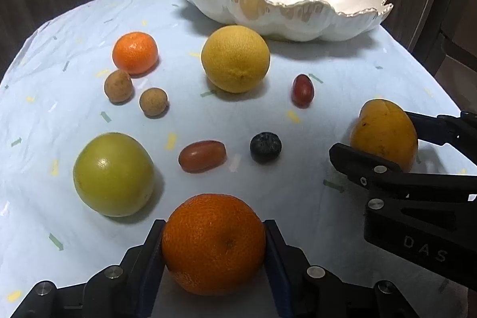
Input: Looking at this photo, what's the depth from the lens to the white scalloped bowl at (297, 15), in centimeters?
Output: Maybe 17.7 cm.
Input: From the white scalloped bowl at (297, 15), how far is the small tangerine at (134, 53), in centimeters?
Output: My estimate is 14.9 cm.
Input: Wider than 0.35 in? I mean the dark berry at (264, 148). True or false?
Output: true
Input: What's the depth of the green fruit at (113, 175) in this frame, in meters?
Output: 0.116 m.
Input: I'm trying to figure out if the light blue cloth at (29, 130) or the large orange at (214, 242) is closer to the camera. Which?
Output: The large orange sits closer.
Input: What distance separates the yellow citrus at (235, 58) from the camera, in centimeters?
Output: Around 16.3 cm.
